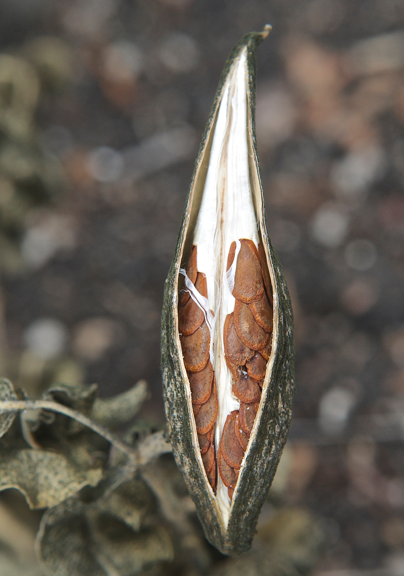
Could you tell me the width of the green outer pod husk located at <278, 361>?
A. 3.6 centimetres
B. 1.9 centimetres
B
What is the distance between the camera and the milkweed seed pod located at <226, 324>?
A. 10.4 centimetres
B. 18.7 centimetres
A
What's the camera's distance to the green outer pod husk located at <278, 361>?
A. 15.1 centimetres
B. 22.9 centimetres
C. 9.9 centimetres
C
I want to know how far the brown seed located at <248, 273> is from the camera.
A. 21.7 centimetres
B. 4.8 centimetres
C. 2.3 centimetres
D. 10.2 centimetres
D
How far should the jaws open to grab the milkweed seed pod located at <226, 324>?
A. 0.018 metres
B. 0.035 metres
A
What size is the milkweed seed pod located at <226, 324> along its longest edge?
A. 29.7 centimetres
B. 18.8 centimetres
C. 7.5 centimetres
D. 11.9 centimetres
C
